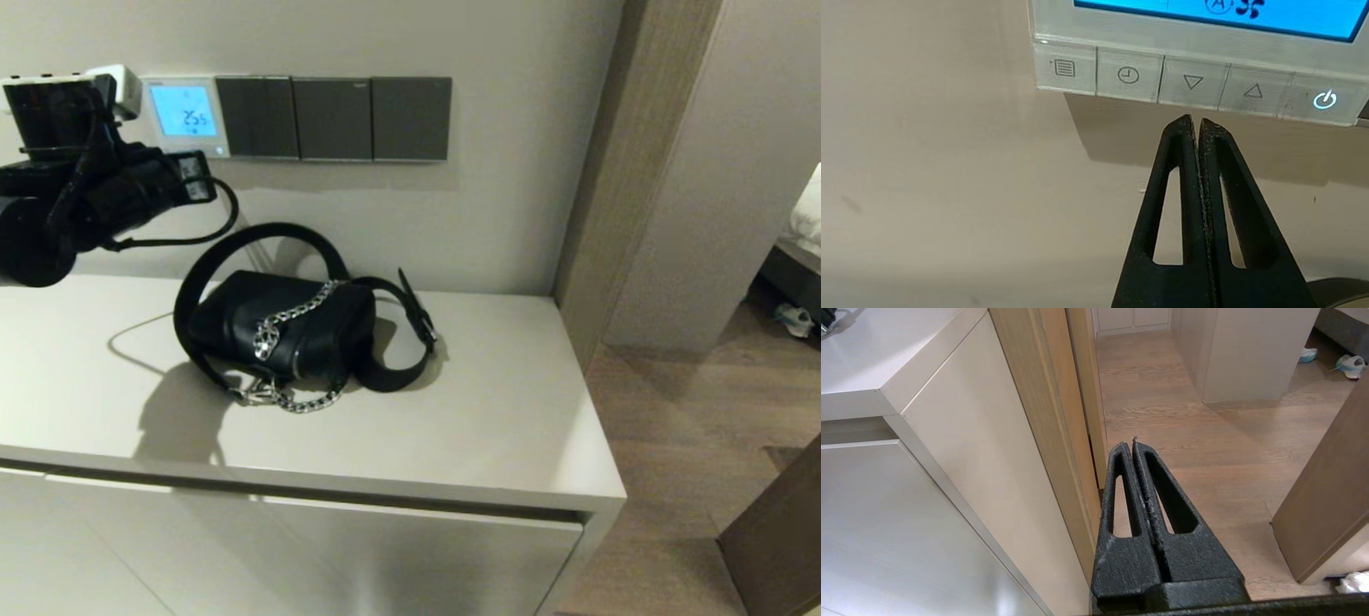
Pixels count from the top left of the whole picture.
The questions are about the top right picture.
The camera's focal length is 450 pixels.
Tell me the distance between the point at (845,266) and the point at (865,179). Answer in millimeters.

Around 84 mm.

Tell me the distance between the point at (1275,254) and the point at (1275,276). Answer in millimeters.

Around 6 mm.

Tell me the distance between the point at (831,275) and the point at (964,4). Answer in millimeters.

Around 199 mm.

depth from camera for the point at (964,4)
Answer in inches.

4.8 in from the camera.

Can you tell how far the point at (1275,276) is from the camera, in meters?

Around 0.076 m.

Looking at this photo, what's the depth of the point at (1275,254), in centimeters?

Close to 8.1 cm.

